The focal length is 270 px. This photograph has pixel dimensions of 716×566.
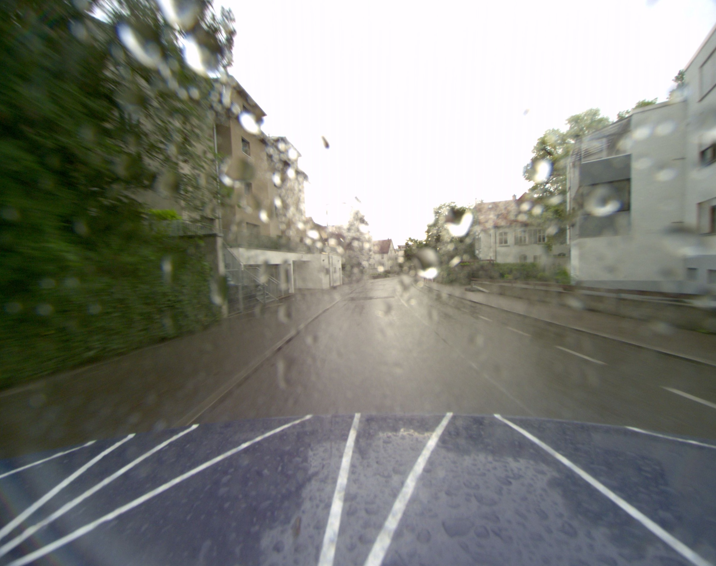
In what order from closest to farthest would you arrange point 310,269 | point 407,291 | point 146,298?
1. point 146,298
2. point 407,291
3. point 310,269

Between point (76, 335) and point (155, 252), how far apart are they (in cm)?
336

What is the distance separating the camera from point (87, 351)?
441cm

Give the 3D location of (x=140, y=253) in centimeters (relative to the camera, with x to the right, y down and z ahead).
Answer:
(-535, -73, 666)

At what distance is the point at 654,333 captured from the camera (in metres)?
6.58

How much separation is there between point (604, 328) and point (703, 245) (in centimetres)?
763

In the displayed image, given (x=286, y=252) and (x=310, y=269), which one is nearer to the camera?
(x=286, y=252)

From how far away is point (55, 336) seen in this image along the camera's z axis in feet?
13.2

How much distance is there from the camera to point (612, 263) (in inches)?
547

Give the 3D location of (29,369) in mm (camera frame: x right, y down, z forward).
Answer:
(-4453, 1170, 3717)

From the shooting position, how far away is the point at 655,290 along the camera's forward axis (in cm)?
1311

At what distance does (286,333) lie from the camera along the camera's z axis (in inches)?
299

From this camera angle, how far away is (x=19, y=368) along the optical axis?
3.61m

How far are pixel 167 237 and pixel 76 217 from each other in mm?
2932

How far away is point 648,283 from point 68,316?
20772mm

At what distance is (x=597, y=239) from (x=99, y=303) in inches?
773

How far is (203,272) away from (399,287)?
22.5 metres

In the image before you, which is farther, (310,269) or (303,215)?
(303,215)

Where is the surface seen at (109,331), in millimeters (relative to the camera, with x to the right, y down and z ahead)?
(-4335, 836, 4763)

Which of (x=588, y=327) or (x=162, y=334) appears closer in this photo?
(x=162, y=334)

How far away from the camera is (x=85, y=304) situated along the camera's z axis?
14.9 ft

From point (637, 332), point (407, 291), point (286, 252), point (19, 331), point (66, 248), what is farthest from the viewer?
point (407, 291)

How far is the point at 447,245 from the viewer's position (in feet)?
177
